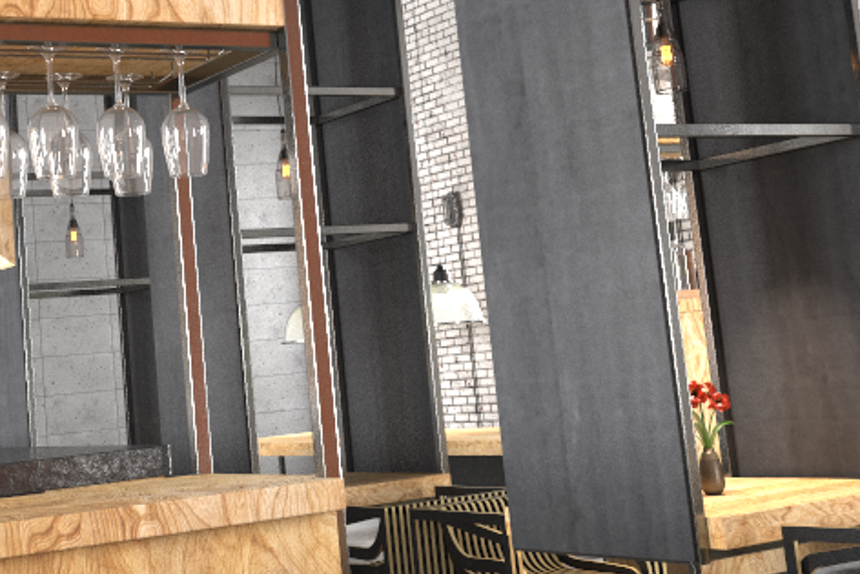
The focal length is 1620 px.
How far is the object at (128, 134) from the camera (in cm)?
364.8
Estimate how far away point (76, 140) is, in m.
3.523
